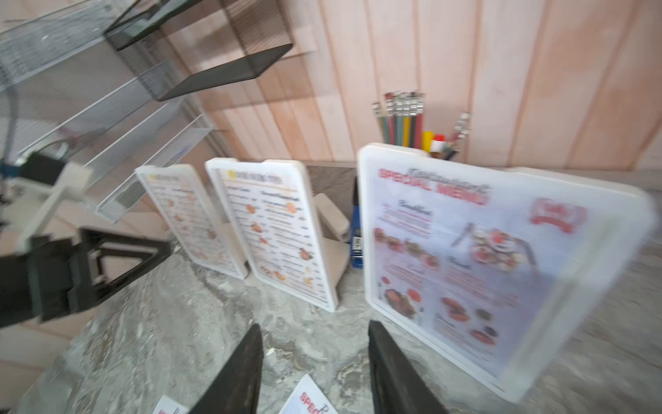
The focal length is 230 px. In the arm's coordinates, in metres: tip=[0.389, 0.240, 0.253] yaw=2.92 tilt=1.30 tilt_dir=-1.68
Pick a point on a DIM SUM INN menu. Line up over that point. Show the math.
DIM SUM INN menu: at (265, 197)
Going straight down, the gripper lands: below the image
Offset right in the image: about -0.093 m
Offset up in the image: about 0.175 m
Image right, in the arm's axes = (cos(yaw), sin(yaw)) = (cos(2.92), sin(2.92)) = (-0.976, 0.220)
Image up, in the arm's axes = (-sin(yaw), cos(yaw)) = (-0.220, -0.976)
Move = offset right * image right + offset up * image up = -0.093 * (-0.976, 0.220) + 0.175 * (-0.220, -0.976) = (0.052, -0.191) m
New position = tip + move = (0.389, 0.240) + (0.052, -0.191) = (0.441, 0.049) m
Distance to move = sqrt(0.052^2 + (-0.191)^2) = 0.198 m
Lined up before the move (within 0.02 m)? 0.198 >= 0.02, so no
